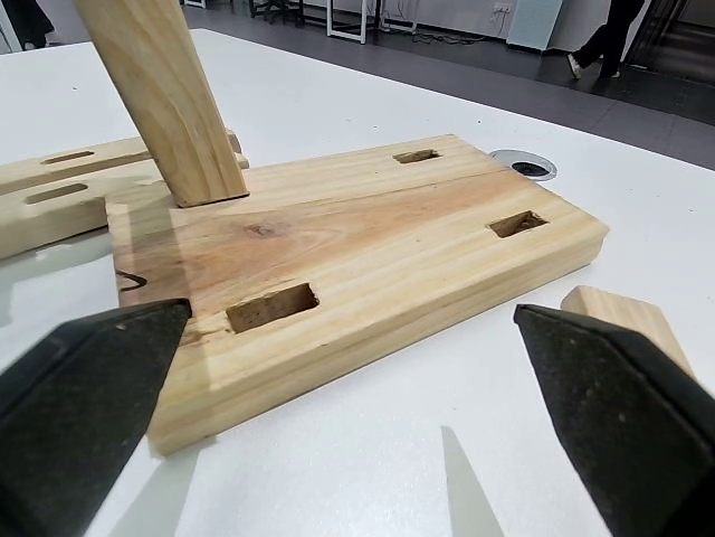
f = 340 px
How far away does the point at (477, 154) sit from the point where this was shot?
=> Around 9.3 inches
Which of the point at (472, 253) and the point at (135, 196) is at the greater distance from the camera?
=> The point at (135, 196)
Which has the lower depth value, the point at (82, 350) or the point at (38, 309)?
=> The point at (82, 350)
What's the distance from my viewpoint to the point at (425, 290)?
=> Around 5.5 inches
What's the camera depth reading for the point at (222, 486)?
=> Around 4.3 inches
